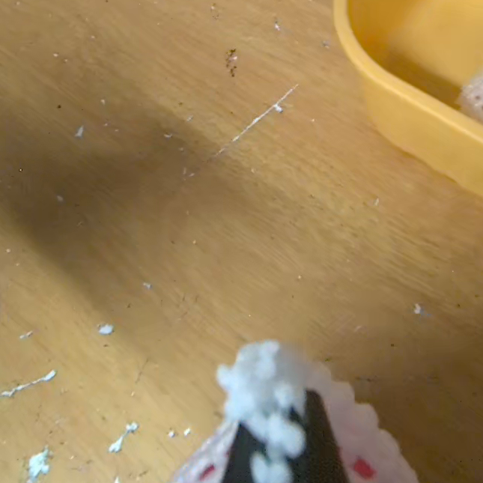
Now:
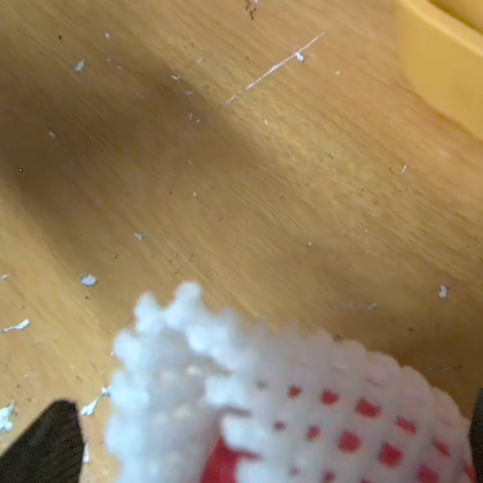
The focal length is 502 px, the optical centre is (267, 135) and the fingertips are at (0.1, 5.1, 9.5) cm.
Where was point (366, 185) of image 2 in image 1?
[345, 220]
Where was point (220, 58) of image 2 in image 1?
[207, 115]
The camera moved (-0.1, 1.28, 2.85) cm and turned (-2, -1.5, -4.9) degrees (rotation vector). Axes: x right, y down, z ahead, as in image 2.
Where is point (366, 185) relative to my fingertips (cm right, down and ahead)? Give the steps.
Match in image 1: (345, 220)
Lens distortion: small, but non-square pixels can throw off triangulation
Estimated depth ≈ 20.4 cm
Right of the camera = (x - centre x) × depth / focal length = (366 - 267) × 20.4 / 502 = 4.0 cm
Down from the camera = (y - centre y) × depth / focal length = (185 - 135) × 20.4 / 502 = 2.0 cm
Offset = (right, down, depth) - fingertips = (4.0, 2.0, 20.4) - (0.1, 5.1, 9.5) = (3.9, -3.1, 10.9) cm
Between the fingers? no
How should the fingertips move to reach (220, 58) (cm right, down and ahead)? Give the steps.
Match in image 1: (207, 115)
Lens distortion: small, but non-square pixels can throw off triangulation
Estimated depth ≈ 24.7 cm
Right of the camera ≈ -2.3 cm
Down from the camera ≈ -3.5 cm
Offset = (right, down, depth) - fingertips = (-2.3, -3.5, 24.7) - (0.1, 5.1, 9.5) = (-2.4, -8.6, 15.2) cm
Between the fingers? no
